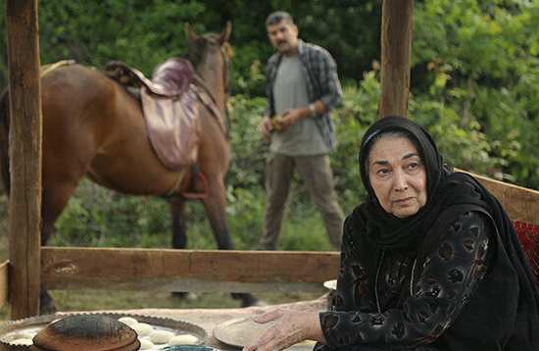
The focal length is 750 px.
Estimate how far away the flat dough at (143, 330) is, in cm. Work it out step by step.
Opposite edges: (133, 328), (153, 328)
True span ≈ 8.7 cm
Span in the image = 153 − 133 = 20 px
Depth = focal length × true span ÷ span in the image = 750 × 8.7 ÷ 20 = 326.2 cm
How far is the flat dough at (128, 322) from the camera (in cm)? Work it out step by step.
Opposite edges: (120, 317), (136, 325)
True span ≈ 7.8 cm
Span in the image = √((136 − 120)² + (325 − 317)²) = 18 px
Depth = focal length × true span ÷ span in the image = 750 × 7.8 ÷ 18 = 325.0 cm
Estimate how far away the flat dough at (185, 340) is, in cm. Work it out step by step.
Opposite edges: (168, 341), (198, 340)
True span ≈ 12.2 cm
Span in the image = √((198 − 168)² + (341 − 340)²) = 30 px
Depth = focal length × true span ÷ span in the image = 750 × 12.2 ÷ 30 = 305.0 cm
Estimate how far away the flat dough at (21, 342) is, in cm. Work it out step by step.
Opposite edges: (9, 342), (32, 342)
True span ≈ 8.9 cm
Span in the image = 32 − 9 = 23 px
Depth = focal length × true span ÷ span in the image = 750 × 8.9 ÷ 23 = 290.2 cm
